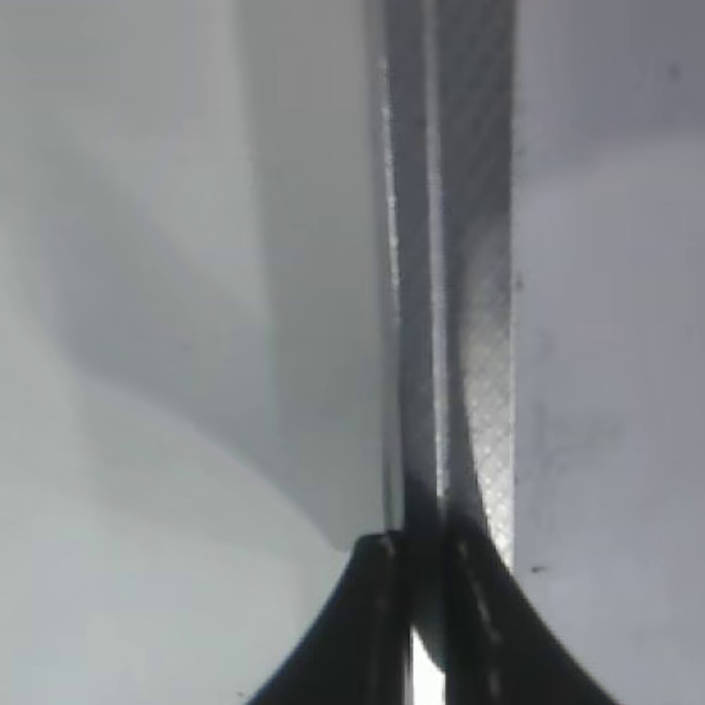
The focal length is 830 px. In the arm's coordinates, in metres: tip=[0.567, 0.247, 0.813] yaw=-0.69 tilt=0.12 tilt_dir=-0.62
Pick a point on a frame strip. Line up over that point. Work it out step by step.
Frame strip: at (469, 304)
Spot straight below the gripper: (415, 559)
Gap right in the picture ≈ 0.007 m
Gap up in the picture ≈ 0.045 m
Picture right, in the arm's axes = (cos(yaw), sin(yaw)) = (cos(-0.69), sin(-0.69)) = (0.771, -0.637)
Picture up, in the arm's axes = (-sin(yaw), cos(yaw)) = (0.637, 0.771)
Move = gap right · picture right + gap up · picture up = 0.007 · (0.771, -0.637) + 0.045 · (0.637, 0.771) = (0.034, 0.030) m
New position = tip + move = (0.567, 0.247) + (0.034, 0.030) = (0.601, 0.277) m
Distance to move = √(0.034² + 0.030²) = 0.045 m
Lined up already (within 0.02 m)? 0.045 ≥ 0.02, so no
